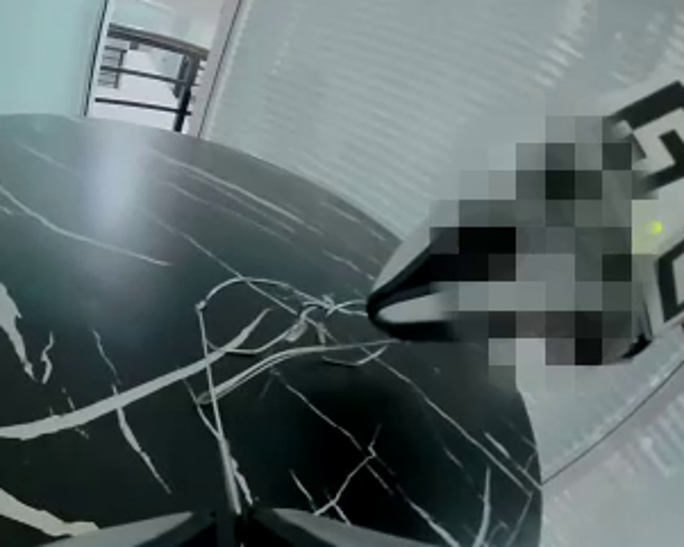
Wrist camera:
<question>How far off is the surface at (414, 219) from whoever took this picture, in cm?</question>
<answer>65.2</answer>
<question>Along the viewing direction, how far away is the surface at (428, 466), in cm?</question>
<answer>18.2</answer>
<question>Please determine whether the surface at (478, 132) is closer to the camera than the surface at (457, 418). Yes or no?</question>
<answer>no</answer>
<question>depth of the surface at (146, 257)
Answer in cm.</question>
<answer>21.8</answer>
<question>Could you figure out which of the surface at (519, 489) and the surface at (103, 41) is farther away?</question>
<answer>surface at (103, 41)</answer>
<question>how far apart the surface at (103, 41) and the surface at (519, 489)
Answer in cm.</question>
<answer>200.3</answer>
